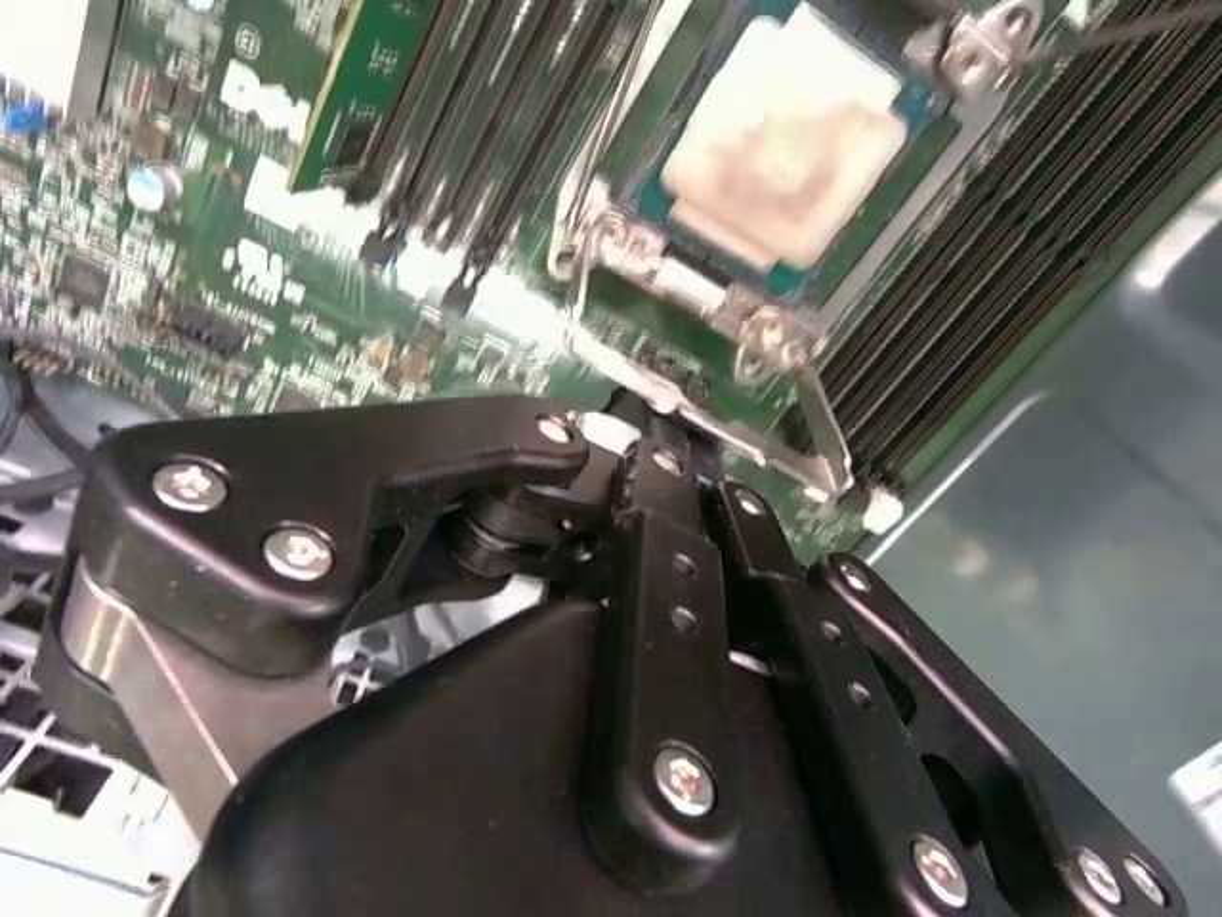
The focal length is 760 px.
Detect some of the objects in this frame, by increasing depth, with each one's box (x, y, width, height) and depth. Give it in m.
1. green RAM module: [290, 0, 151, 191]; 0.141 m
2. green motherboard: [0, 0, 1060, 558]; 0.181 m

